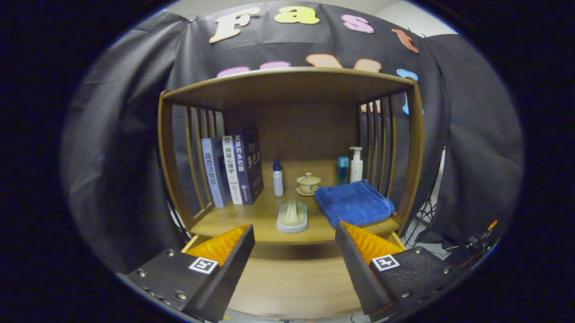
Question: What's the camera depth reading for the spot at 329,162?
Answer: 60.2 cm.

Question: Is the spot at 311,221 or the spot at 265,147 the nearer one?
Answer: The spot at 311,221.

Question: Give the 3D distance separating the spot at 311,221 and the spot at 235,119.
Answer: 49.7 cm.

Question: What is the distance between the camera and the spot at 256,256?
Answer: 37.3 cm.

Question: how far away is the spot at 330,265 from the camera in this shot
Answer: 31.9 cm.

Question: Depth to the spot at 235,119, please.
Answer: 58.3 cm.

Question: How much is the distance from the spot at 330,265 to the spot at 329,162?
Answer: 42.2 cm.

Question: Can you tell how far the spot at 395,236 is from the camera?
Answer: 26.8 cm.

